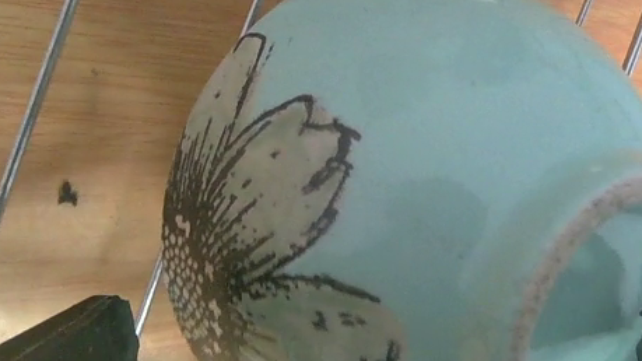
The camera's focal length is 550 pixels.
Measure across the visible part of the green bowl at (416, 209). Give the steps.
Physical size ~ 9.0 cm
Edges: (198, 97), (639, 337)
Apparent size = sqrt((639 - 198)**2 + (337 - 97)**2) = 502 px
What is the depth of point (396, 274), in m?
0.08
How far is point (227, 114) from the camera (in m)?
0.10
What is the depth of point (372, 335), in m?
0.08
